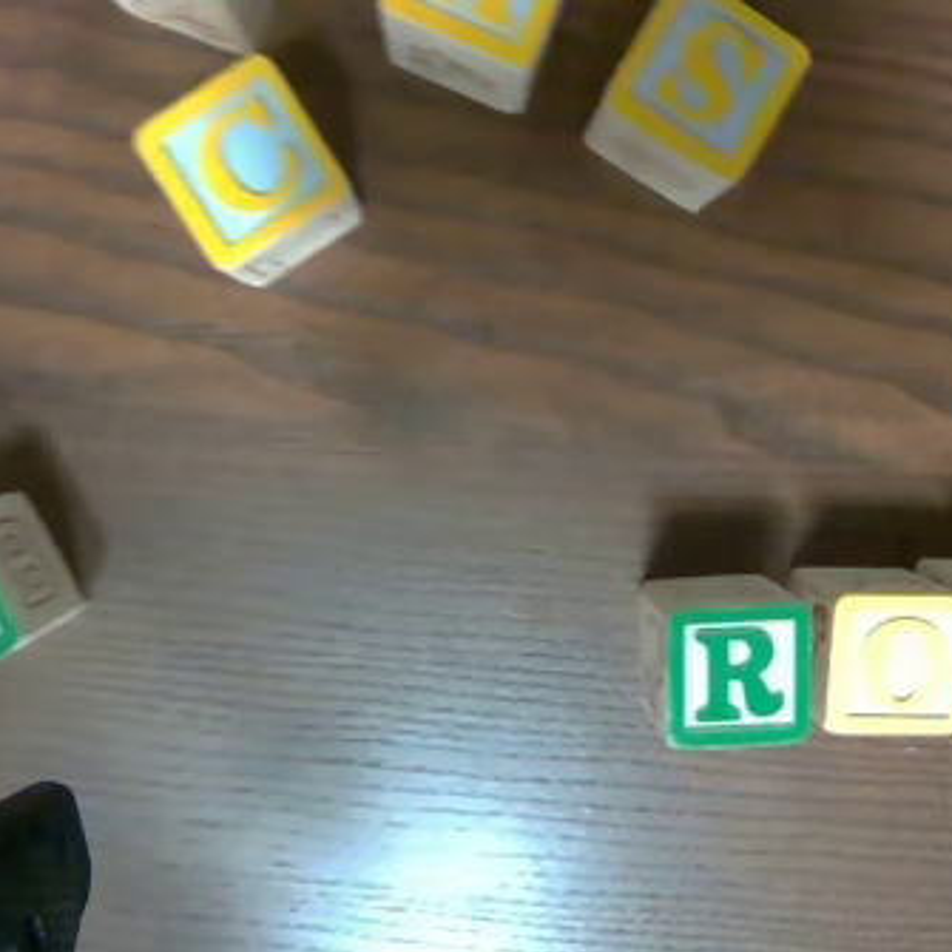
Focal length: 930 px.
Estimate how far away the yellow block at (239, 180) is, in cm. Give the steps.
Actual span: about 3.0 cm
Edge pixels: (182, 217), (317, 132)
Apparent span = sqrt((317 - 182)^2 + (217 - 132)^2) = 160 px
Distance from the camera = focal length * actual span / apparent span = 930 * 3.0 / 160 = 17.4 cm
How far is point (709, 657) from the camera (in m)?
0.188
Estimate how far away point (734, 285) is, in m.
0.209
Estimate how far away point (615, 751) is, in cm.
22.2
